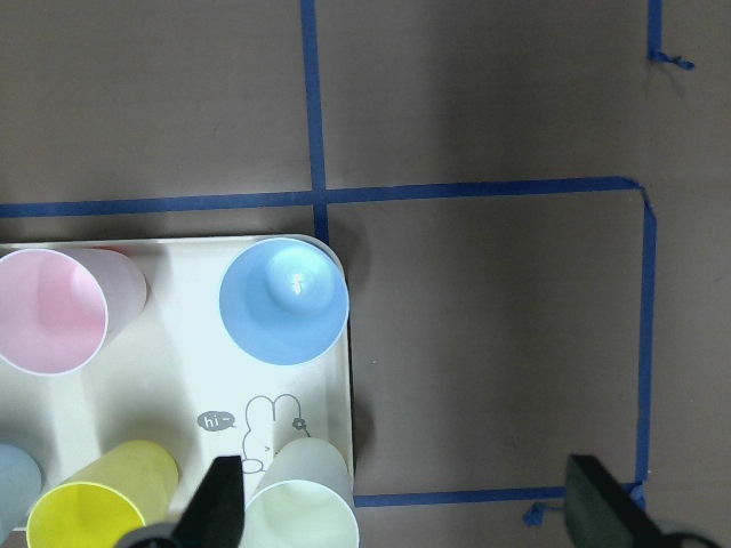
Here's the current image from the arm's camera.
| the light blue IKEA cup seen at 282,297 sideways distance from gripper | 7.8 centimeters to the left |
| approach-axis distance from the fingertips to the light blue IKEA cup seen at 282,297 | 23.4 centimeters |
